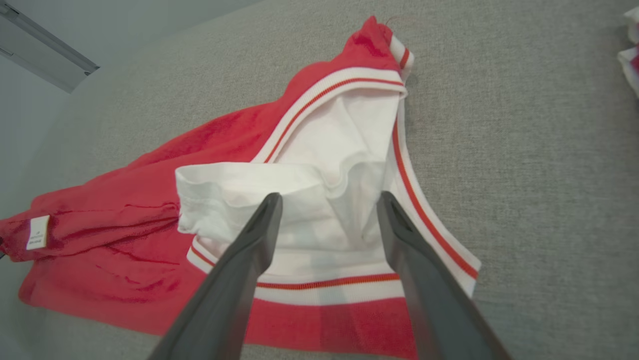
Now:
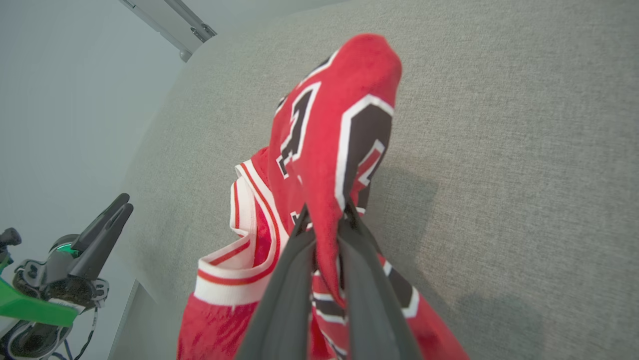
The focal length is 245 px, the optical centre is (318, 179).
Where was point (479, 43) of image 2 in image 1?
[290, 24]
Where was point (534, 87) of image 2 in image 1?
[323, 46]
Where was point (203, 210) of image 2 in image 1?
hidden
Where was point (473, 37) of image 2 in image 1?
[286, 21]
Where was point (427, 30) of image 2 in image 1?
[257, 23]
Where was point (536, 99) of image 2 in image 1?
[324, 55]
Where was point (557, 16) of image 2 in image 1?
out of view
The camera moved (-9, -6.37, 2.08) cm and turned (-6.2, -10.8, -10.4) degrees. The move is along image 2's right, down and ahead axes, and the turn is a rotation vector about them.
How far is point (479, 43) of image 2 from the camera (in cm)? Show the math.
Match in image 1: (290, 24)
Lens distortion: small
With the camera's turn undone = (290, 24) rotated by (6.2, 10.8, 10.4) degrees = (369, -16)
Disparity in x = 369 - 479 = -110 px
Pixels from centre = 369 - 318 = 51 px
Depth = (focal length × move right - pixels from centre × move ahead) / disparity = (245 × (-9) - 51 × 2.08) / (-110) = (-2205 - 106.08) / (-110) = -2311.08 / (-110) = 21.0 cm
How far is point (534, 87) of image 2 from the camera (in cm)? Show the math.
Match in image 1: (323, 46)
Lens distortion: too large to triangulate
Depth ≈ 16.9 cm
